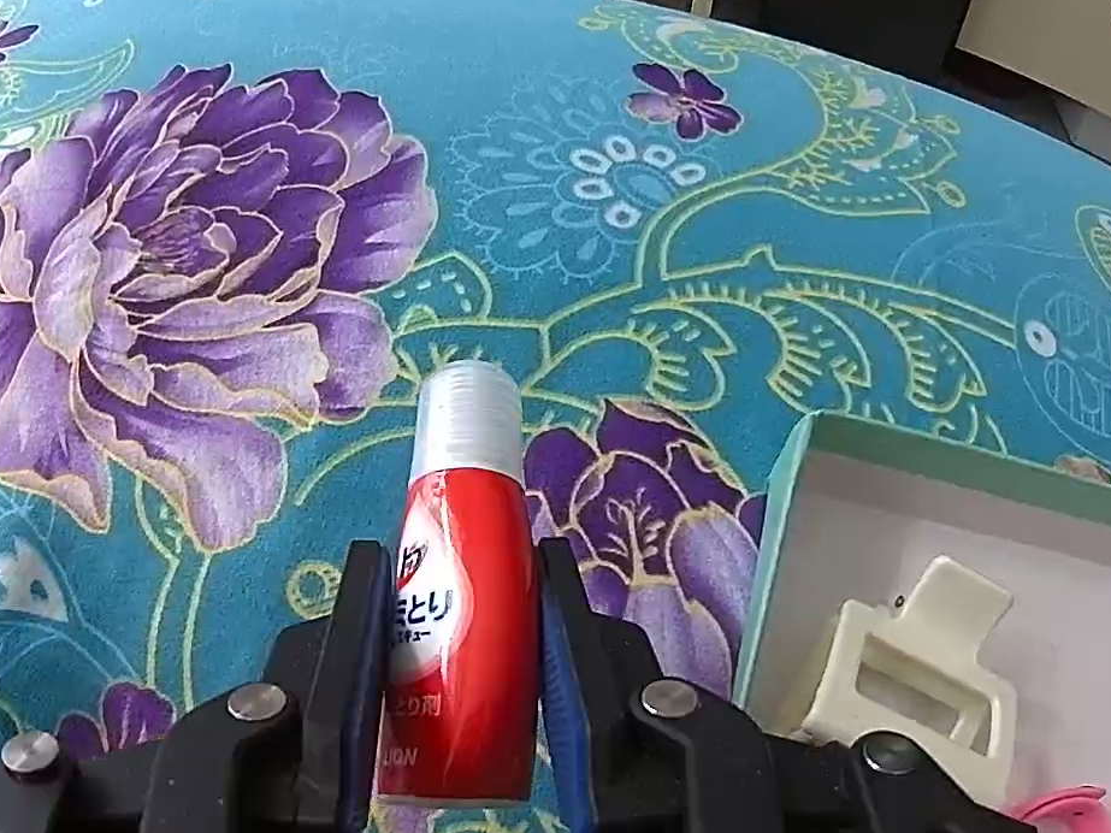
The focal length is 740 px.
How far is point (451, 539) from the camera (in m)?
0.108
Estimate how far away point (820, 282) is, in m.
0.207
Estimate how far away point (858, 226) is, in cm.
21.9
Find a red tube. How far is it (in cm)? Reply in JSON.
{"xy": [464, 650], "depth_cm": 9.7}
